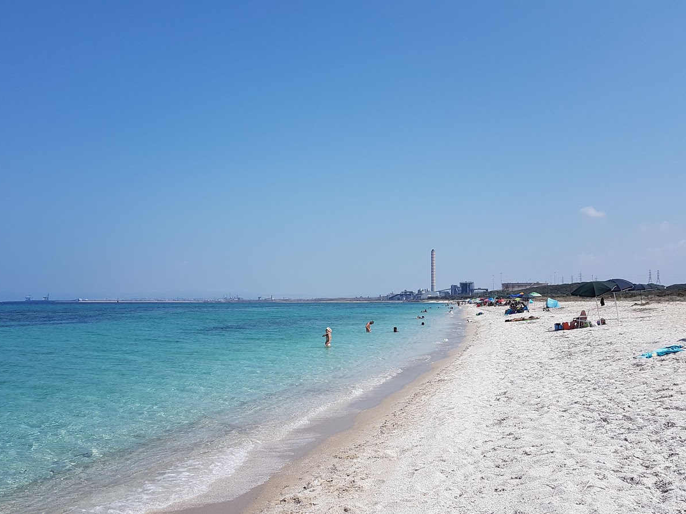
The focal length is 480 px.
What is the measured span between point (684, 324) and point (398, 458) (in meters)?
18.7

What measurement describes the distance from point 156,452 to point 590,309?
43029mm

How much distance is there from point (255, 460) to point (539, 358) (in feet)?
32.4

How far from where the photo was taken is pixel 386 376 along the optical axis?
15.9 m

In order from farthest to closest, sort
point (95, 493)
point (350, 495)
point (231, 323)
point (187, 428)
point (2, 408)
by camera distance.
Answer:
point (231, 323), point (2, 408), point (187, 428), point (95, 493), point (350, 495)

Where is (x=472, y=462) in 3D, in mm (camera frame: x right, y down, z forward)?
(1525, 2446, 5797)

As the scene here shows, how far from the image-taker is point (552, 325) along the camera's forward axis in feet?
91.6

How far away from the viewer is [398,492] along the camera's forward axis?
17.1 ft

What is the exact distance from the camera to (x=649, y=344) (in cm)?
1401

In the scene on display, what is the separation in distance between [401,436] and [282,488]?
2258 mm

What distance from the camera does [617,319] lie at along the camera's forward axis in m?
25.1

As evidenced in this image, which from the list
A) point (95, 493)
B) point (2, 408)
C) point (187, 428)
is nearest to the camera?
point (95, 493)

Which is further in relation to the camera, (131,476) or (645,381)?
(645,381)

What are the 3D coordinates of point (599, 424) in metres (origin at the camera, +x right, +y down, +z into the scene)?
(3.43, 2.26, 6.65)

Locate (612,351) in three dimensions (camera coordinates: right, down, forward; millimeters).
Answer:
(7341, 2597, 13553)

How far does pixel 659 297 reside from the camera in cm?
5123

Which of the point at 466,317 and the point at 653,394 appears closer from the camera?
the point at 653,394

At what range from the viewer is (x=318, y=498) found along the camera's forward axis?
5556mm

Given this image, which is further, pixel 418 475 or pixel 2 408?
pixel 2 408

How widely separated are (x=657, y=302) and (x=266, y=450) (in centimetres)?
4182

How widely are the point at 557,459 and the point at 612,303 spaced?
48.4 metres

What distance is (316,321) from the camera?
195ft

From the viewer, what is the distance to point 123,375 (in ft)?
54.0
